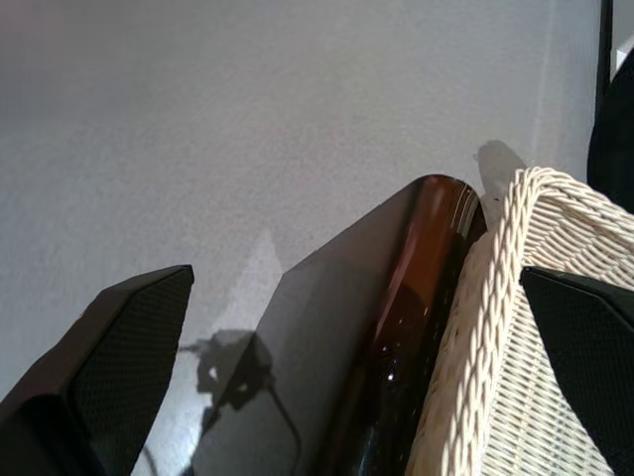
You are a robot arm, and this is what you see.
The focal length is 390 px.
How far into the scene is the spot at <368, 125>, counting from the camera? 29.6 inches
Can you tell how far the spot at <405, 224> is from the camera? 10.8 inches
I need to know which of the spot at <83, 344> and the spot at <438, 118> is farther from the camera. the spot at <438, 118>
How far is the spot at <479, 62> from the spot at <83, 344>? 40.2 inches
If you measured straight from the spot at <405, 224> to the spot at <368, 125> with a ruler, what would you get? 20.5 inches
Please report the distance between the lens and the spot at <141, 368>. 3.1 inches
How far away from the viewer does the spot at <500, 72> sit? 35.4 inches
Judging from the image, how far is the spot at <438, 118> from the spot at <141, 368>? 32.3 inches
